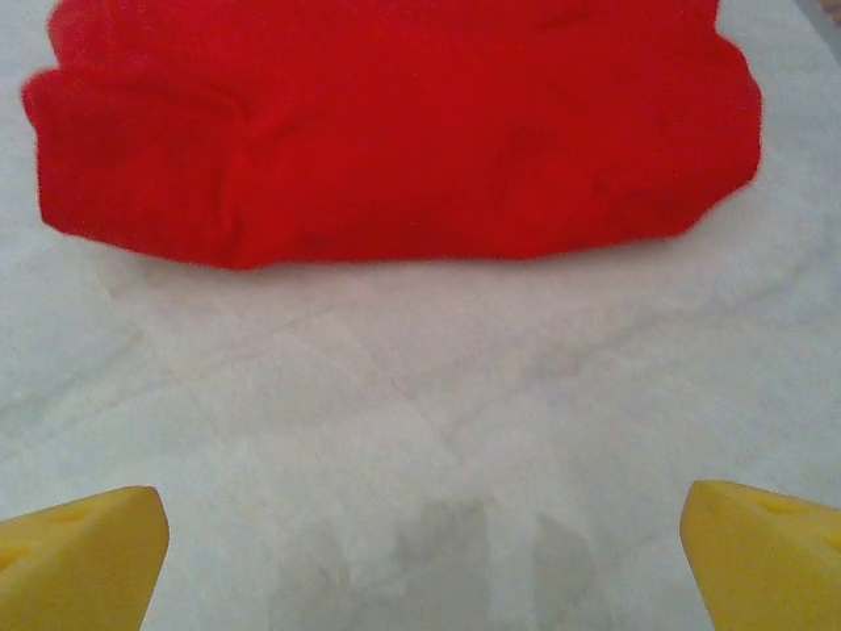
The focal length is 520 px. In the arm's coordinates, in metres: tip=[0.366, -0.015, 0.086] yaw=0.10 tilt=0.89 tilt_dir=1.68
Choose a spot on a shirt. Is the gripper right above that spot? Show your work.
Shirt: at (396, 132)
Going straight down, the gripper lands at: (427, 531)
Offset right in the image ≈ -0.007 m
Offset up in the image ≈ 0.116 m
Image right, in the arm's axes = (cos(yaw), sin(yaw)) = (cos(0.10), sin(0.10)) = (0.995, 0.100)
Image up, in the arm's axes = (-sin(yaw), cos(yaw)) = (-0.100, 0.995)
Move = offset right * image right + offset up * image up = -0.007 * (0.995, 0.100) + 0.116 * (-0.100, 0.995) = (-0.019, 0.115) m
New position = tip + move = (0.366, -0.015) + (-0.019, 0.115) = (0.347, 0.100) m
Length of the move = sqrt((-0.019)^2 + 0.115^2) = 0.117 m
Lined up (within 0.02 m)? 0.117 >= 0.02, so no
